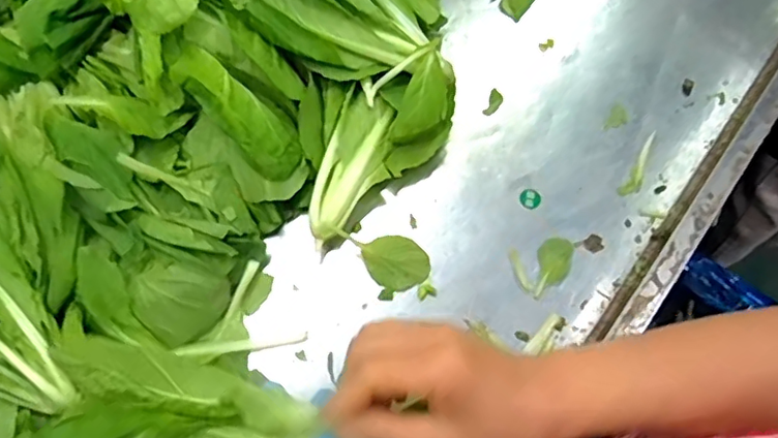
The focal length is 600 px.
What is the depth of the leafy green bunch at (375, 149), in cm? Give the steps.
Opposite edges: (309, 206), (452, 74)
Physical size ≈ 15.2 cm
Apparent size = √((452 − 309)² + (206 − 74)²) = 195 px
Depth = focal length × physical size ÷ apparent size = 600 × 15.2 ÷ 195 = 46.8 cm
